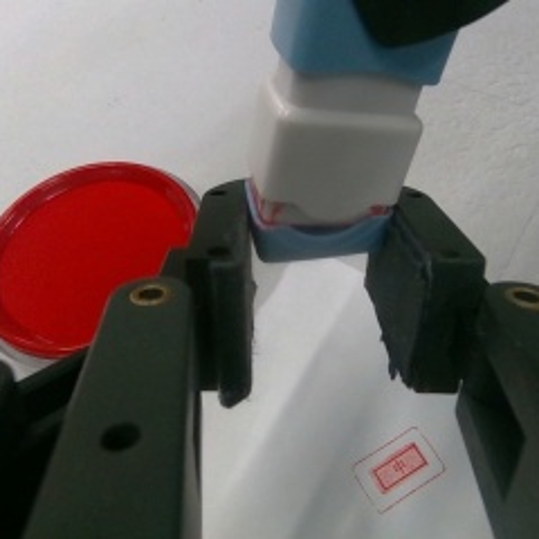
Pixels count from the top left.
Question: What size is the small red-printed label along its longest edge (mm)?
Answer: Somewhere around 23 mm.

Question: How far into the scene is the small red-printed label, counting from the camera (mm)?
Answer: 131 mm, roughly.

